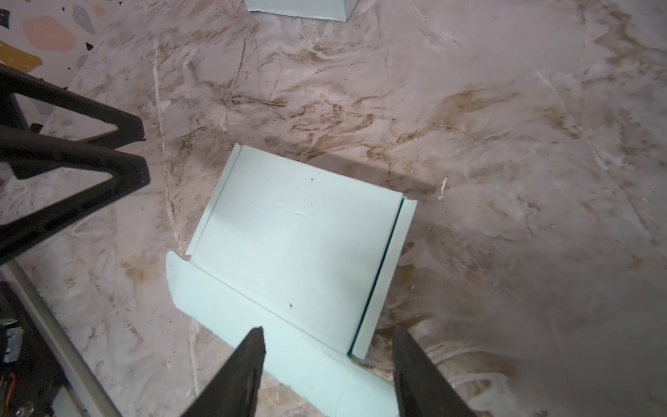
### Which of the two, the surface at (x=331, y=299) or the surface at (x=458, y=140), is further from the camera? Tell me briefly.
That would be the surface at (x=458, y=140).

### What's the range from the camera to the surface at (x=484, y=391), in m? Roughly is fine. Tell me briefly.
Maybe 0.15 m.

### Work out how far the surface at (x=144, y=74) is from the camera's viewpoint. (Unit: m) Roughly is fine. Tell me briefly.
About 0.35 m from the camera.

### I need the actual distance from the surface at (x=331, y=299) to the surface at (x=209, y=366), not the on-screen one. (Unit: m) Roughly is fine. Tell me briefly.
It comes to 0.15 m.

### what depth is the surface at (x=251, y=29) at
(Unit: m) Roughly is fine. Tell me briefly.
About 0.30 m.

